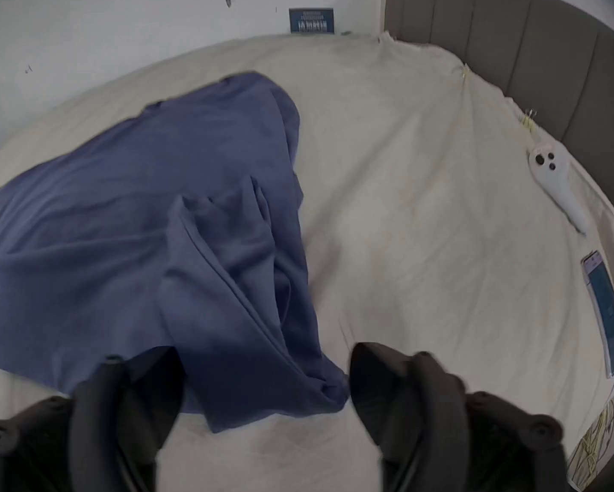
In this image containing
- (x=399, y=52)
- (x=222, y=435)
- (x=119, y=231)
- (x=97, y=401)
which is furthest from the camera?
(x=399, y=52)

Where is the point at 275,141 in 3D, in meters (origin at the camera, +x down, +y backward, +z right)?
(-0.095, -0.207, -0.027)

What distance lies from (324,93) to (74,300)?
383 millimetres

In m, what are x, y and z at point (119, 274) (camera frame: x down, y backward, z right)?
(0.024, -0.150, -0.145)

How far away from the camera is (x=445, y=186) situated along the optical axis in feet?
0.67

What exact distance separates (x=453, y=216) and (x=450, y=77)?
0.40 meters

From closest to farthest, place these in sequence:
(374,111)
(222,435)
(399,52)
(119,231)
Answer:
(222,435) < (119,231) < (374,111) < (399,52)

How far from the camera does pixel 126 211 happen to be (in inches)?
7.00

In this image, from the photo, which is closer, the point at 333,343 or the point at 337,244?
the point at 333,343

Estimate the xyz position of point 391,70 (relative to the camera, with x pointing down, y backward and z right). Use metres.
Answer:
(-0.326, -0.367, 0.174)

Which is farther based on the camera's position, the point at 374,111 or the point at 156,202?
the point at 374,111

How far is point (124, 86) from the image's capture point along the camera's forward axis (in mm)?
430

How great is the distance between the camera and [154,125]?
0.24m

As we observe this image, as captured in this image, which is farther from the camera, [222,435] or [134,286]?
[134,286]

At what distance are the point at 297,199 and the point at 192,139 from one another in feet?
0.44

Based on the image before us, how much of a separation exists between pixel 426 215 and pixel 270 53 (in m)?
0.53

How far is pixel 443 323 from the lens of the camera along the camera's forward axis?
14.2cm

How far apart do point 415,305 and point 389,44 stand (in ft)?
2.34

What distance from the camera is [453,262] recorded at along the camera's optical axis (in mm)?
166

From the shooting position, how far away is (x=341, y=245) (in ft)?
0.56

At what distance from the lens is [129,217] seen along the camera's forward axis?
0.17m

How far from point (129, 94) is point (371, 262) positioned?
1.970ft

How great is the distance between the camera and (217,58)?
477 mm
